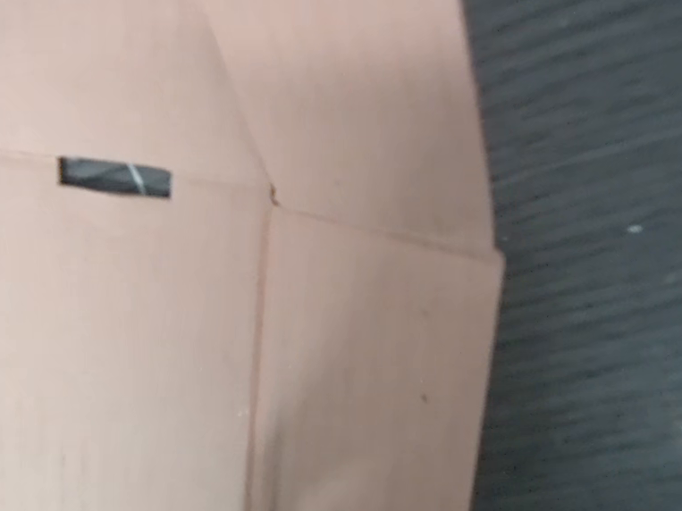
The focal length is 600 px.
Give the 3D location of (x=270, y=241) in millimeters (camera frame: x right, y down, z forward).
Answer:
(-11, -2, 93)

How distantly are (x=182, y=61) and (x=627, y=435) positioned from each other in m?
0.085

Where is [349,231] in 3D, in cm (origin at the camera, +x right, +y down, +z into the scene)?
(0.1, -0.3, 8.9)

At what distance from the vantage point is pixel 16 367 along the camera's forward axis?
0.345 ft

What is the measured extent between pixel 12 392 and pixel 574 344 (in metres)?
0.094

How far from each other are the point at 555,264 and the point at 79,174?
0.245ft

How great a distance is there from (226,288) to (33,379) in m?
0.039

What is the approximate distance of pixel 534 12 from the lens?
8.1cm

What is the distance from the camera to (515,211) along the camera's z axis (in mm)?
88

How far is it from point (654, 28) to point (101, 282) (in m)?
0.090

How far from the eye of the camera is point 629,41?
0.263 ft

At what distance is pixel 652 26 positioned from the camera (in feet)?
0.260

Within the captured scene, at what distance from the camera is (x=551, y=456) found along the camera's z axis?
9.5cm

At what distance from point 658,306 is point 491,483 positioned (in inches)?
1.43

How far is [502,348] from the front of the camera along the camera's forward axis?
0.303 feet

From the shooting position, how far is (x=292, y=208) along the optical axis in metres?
0.090

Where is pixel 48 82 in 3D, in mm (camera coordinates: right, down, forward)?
(-45, -25, 92)

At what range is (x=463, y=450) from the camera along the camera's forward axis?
8.5 cm
